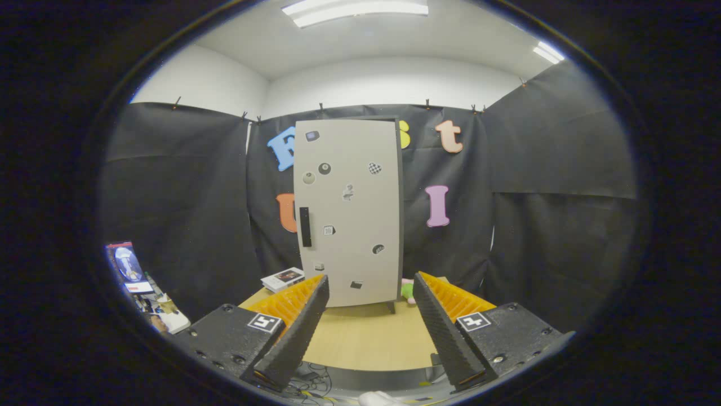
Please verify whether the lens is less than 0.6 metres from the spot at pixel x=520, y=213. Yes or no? No.
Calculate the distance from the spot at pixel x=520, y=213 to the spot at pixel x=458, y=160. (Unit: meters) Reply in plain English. Just about 0.578 metres.
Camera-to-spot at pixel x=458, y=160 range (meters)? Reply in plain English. Somewhere near 1.065 metres.
